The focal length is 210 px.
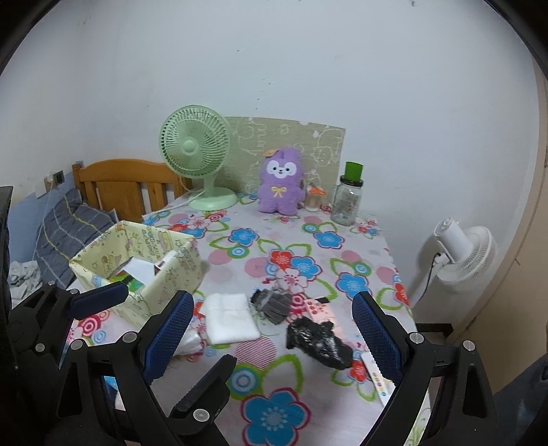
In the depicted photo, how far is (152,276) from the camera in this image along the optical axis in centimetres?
36.0

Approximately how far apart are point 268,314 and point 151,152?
2.745 feet

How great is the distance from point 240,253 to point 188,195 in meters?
0.402

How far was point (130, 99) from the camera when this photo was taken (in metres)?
0.637

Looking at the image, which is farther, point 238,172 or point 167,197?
point 167,197

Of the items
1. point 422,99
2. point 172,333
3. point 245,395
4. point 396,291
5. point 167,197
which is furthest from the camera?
point 167,197

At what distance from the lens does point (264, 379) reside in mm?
230

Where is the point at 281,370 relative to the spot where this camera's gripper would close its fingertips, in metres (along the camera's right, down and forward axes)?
(0.010, 0.146, 0.115)

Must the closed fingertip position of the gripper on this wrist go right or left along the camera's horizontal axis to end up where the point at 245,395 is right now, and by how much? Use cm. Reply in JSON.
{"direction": "left", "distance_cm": 3.5}

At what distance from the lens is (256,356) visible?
10.28 inches

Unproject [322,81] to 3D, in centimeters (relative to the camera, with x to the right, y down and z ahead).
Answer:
(15.8, -49.0, 52.8)

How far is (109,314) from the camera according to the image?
0.270 meters

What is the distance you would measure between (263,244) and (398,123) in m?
0.590

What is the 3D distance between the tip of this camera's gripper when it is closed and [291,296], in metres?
0.217

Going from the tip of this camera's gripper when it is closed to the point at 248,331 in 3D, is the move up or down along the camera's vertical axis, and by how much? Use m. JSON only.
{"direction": "down", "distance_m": 0.100}

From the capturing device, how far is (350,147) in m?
0.624

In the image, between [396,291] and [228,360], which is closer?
[228,360]

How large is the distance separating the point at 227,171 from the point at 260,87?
33.1cm

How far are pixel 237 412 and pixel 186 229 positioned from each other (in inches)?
18.16

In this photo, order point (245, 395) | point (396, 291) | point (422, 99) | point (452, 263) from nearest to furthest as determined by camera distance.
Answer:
1. point (245, 395)
2. point (396, 291)
3. point (422, 99)
4. point (452, 263)

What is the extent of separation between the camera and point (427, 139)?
53.0 centimetres

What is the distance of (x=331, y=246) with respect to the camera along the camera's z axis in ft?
1.674

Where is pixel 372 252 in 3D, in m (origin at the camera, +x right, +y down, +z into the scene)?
(0.256, 0.045, 0.500)

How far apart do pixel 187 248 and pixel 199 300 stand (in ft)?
0.311

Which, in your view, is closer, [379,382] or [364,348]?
[379,382]

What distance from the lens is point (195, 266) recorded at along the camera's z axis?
0.341 m

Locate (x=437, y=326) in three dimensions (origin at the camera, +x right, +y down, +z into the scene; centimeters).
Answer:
(107.7, 59.4, 96.1)
